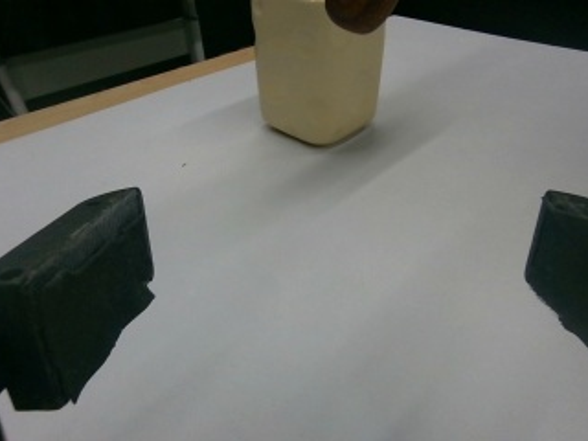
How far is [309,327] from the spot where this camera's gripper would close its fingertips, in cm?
9.9

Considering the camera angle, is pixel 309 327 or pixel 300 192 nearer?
pixel 309 327

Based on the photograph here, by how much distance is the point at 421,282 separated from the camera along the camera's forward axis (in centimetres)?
21.6

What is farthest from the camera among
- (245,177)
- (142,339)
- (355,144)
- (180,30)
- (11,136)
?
(180,30)

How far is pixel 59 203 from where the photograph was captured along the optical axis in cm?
28.1

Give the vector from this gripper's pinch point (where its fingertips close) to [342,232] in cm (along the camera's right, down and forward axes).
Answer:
(1.6, 0.5, 13.8)

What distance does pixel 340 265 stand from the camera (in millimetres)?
228

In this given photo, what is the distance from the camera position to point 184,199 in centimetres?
28.0

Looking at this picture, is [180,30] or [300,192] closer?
[300,192]

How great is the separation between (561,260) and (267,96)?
0.921 ft

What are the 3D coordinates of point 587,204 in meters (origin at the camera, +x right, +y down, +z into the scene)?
(0.058, -0.003, 0.076)

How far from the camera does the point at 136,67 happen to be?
165.2 cm

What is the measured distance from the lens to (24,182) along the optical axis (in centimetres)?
30.2

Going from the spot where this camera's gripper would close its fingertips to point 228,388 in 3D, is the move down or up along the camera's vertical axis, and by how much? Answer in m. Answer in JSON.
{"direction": "down", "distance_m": 0.071}

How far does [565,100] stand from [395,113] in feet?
0.58

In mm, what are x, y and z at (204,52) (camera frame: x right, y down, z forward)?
(-387, -734, 1754)

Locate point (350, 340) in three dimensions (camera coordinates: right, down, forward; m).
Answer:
(0.027, 0.058, 0.190)

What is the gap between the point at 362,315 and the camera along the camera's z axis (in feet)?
0.66

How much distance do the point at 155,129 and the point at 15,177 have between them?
0.371ft

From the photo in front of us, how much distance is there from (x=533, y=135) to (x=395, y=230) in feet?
0.62

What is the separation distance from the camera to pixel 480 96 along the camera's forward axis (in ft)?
1.31

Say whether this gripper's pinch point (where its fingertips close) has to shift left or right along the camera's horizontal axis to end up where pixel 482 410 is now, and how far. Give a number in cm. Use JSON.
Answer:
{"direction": "right", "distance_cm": 6.4}

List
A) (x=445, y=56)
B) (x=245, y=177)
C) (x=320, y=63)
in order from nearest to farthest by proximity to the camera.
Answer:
(x=320, y=63)
(x=245, y=177)
(x=445, y=56)

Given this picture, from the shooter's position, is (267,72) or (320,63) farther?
(267,72)

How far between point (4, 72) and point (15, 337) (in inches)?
66.36

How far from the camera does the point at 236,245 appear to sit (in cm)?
24.3

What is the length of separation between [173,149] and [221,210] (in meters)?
0.10
